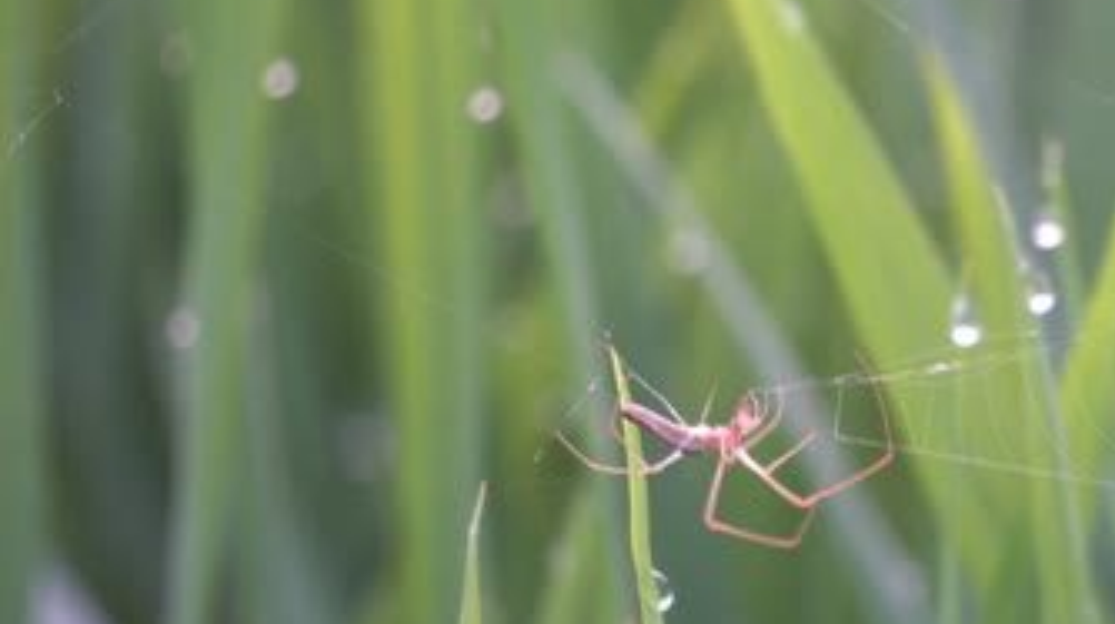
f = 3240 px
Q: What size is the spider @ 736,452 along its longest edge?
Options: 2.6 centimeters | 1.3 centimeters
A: 2.6 centimeters
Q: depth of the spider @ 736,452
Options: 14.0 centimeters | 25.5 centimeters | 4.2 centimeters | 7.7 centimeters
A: 25.5 centimeters
